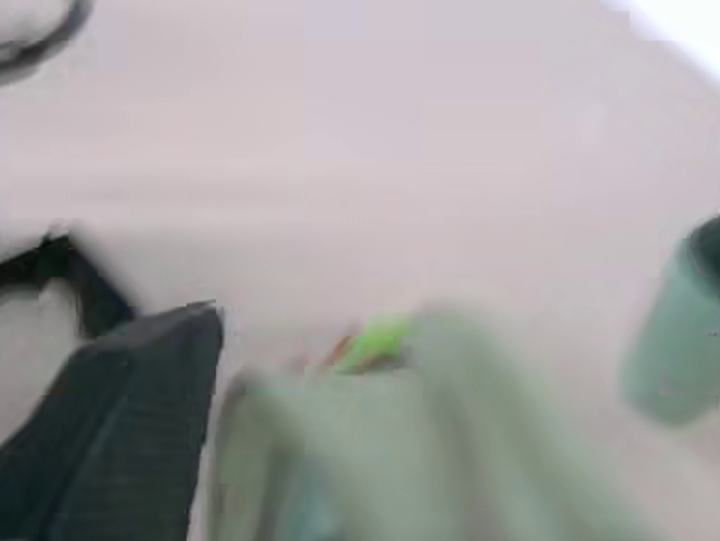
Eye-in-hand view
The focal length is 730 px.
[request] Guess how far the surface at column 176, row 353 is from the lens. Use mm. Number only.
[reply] 87
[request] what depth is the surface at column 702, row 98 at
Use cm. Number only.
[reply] 71.7
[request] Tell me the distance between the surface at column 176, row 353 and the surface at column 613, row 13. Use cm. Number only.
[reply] 85.8
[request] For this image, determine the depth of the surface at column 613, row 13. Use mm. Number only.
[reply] 821
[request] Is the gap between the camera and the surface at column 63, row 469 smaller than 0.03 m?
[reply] No.
